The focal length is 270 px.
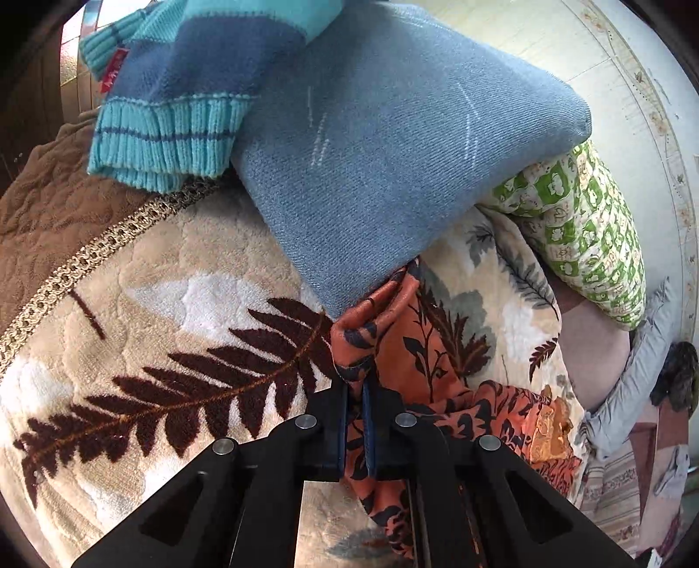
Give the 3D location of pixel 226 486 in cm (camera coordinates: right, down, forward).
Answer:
(-3.4, 5.2, 5.4)

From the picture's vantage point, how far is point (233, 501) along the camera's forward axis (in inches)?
2.06

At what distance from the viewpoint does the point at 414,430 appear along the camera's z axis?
0.078m

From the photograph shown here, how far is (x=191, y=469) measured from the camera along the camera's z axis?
0.056 metres

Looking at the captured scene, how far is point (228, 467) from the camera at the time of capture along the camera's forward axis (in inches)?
2.38

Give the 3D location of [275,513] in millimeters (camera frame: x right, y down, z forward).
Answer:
(-18, 51, 46)

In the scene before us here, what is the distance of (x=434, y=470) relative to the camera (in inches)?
2.32

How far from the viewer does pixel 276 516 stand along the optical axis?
0.149ft

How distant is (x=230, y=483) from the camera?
2.21 inches

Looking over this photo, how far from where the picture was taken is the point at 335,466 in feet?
0.227

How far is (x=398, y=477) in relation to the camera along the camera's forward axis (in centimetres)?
7.1
